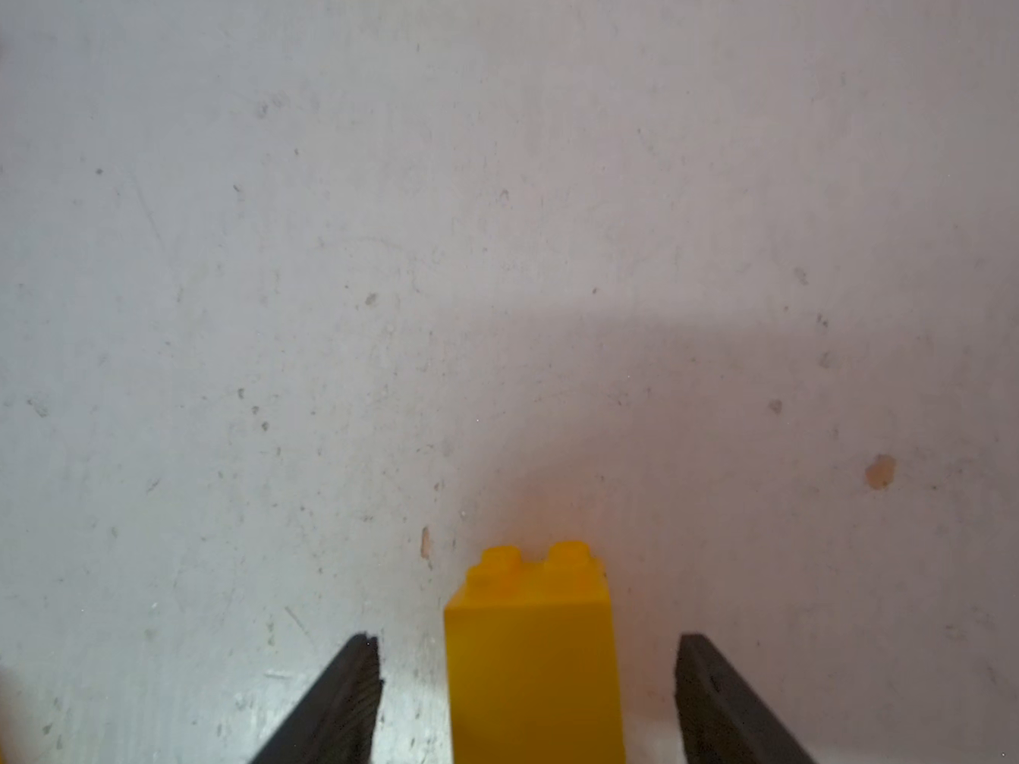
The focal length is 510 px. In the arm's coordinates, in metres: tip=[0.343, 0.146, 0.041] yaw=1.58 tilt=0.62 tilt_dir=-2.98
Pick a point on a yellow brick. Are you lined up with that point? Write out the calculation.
Yellow brick: at (530, 632)
Where the gripper would land if lowered straight down: (529, 653)
Error right in the image: about 0.000 m
Error up in the image: about 0.004 m
Image right, in the arm's axes = (cos(yaw), sin(yaw)) = (cos(1.58), sin(1.58)) = (-0.009, 1.000)
Image up, in the arm's axes = (-sin(yaw), cos(yaw)) = (-1.000, -0.009)
Move = error right * image right + error up * image up = 0.000 * (-0.009, 1.000) + 0.004 * (-1.000, -0.009) = (-0.004, 0.000) m
Target = tip + move = (0.343, 0.146) + (-0.004, 0.000) = (0.339, 0.146) m
Distance to move = sqrt((-0.004)^2 + 0.000^2) = 0.004 m
Lined up (within 0.02 m)? 0.004 < 0.02, so yes
